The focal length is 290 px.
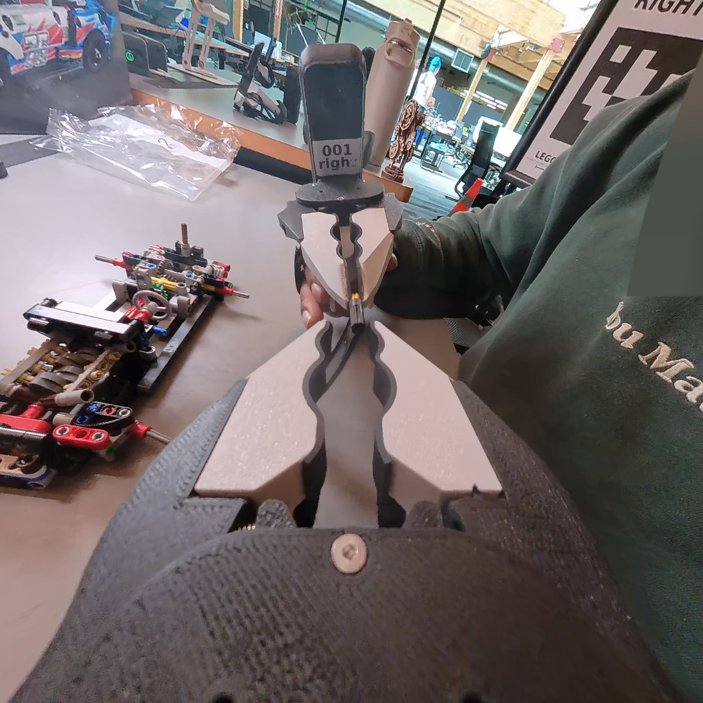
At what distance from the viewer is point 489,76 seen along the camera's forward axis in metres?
4.829

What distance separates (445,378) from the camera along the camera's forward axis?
9.7 centimetres

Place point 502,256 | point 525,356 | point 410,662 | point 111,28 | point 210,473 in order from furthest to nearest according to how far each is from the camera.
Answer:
1. point 111,28
2. point 502,256
3. point 525,356
4. point 210,473
5. point 410,662

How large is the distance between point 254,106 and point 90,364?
2.504 ft

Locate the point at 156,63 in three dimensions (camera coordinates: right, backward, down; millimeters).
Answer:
(-459, -694, -679)

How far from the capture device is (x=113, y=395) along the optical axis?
7.18 inches

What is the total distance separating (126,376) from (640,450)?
0.323m

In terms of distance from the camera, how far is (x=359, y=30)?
4312 millimetres

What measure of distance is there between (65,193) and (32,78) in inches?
8.59

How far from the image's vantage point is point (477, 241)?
0.393m

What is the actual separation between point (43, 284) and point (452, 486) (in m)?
0.344

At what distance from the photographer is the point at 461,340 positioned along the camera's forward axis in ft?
1.305

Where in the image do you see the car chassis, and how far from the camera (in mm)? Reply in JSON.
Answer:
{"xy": [106, 342], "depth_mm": 177}

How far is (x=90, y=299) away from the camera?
0.823 feet

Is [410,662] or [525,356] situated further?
[525,356]

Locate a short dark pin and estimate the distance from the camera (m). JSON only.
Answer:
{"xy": [357, 310], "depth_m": 0.154}

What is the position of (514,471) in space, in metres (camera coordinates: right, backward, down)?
(0.038, -0.068, 0.028)

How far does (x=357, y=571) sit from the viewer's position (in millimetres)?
51

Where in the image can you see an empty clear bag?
[141, 144]

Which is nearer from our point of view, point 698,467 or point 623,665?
point 623,665
